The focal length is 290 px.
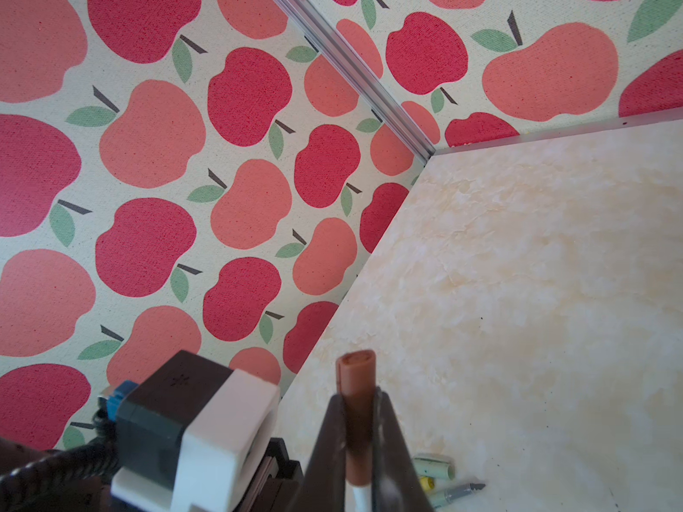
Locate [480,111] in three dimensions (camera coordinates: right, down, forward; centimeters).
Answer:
(26.7, -25.8, 52.6)

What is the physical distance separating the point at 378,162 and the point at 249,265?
1.272 ft

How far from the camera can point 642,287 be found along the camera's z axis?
0.831 ft

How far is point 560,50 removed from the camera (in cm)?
35.5

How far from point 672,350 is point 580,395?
0.076 meters

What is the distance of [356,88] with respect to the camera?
66.4 cm

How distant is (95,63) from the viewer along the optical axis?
494 millimetres

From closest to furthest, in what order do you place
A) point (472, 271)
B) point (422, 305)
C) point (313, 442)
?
point (472, 271), point (422, 305), point (313, 442)

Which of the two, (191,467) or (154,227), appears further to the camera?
(154,227)

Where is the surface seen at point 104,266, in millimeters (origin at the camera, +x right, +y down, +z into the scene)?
(-433, 17, 558)

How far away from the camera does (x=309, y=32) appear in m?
0.602

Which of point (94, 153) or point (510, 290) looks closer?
point (510, 290)

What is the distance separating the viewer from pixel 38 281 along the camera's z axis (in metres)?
0.531

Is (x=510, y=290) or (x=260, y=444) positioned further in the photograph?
(x=510, y=290)

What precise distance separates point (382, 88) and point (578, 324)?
1.933 ft

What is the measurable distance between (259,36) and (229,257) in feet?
1.396

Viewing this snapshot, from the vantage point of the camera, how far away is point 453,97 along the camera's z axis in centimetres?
54.1

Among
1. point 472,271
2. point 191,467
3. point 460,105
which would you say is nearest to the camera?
point 191,467

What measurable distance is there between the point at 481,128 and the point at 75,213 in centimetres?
76.6

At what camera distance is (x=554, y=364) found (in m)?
0.283

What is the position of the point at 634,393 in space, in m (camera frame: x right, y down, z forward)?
(0.240, 0.105, 0.227)

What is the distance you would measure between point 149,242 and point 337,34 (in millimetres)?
551

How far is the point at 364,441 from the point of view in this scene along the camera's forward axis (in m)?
0.094
